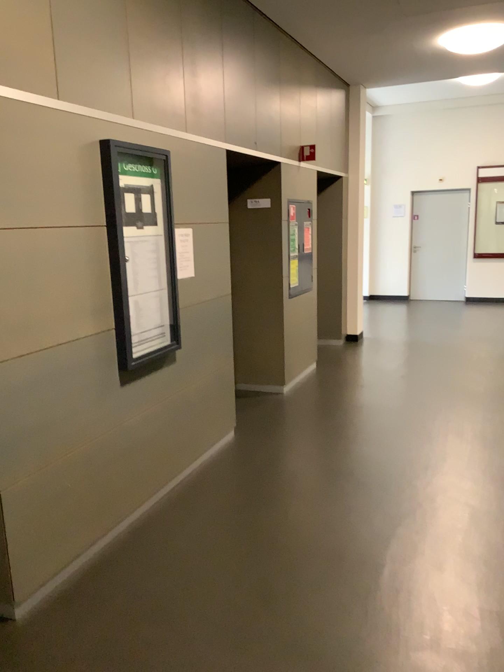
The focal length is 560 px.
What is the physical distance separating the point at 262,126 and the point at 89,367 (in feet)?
9.03

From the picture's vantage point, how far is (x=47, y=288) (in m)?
2.37

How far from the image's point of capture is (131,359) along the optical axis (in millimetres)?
2928

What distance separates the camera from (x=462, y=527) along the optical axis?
2898 millimetres

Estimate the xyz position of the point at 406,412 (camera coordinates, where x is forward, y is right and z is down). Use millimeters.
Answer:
(4582, 1276, 684)

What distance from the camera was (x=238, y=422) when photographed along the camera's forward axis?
14.7 ft

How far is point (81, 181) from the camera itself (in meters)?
2.55

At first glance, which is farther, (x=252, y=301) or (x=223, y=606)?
(x=252, y=301)

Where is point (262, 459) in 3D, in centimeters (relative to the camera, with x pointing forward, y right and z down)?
(380, 8, 89)

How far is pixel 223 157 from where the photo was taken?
12.7 feet

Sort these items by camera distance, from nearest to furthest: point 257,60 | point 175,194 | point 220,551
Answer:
1. point 220,551
2. point 175,194
3. point 257,60

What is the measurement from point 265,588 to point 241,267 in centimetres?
298

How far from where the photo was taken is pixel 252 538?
9.41 ft

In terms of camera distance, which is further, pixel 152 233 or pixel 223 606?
pixel 152 233

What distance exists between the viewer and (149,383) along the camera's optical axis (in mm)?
3119

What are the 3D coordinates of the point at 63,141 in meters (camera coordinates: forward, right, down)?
(2.42, -0.81, -0.81)

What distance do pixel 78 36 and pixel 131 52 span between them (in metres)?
0.41

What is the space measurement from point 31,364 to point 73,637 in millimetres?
1092

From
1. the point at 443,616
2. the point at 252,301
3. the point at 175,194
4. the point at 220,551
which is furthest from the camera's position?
the point at 252,301

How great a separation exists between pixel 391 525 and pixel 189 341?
1582mm

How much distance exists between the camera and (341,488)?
3.36 m

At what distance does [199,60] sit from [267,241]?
5.89 ft

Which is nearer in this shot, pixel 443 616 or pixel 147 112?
pixel 443 616
